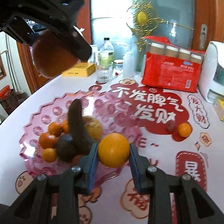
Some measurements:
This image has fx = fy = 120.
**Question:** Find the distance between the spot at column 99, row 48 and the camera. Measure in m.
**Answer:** Roughly 0.654 m.

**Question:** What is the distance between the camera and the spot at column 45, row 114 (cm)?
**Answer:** 28.9 cm, roughly.

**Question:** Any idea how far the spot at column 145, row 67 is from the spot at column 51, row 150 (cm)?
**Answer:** ~46.2 cm

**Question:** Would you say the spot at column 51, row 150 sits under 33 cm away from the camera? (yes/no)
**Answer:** Yes.

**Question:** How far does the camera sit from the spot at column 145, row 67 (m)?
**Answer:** It's roughly 0.466 m from the lens.

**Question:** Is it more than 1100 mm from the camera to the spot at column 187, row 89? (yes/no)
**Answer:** No.

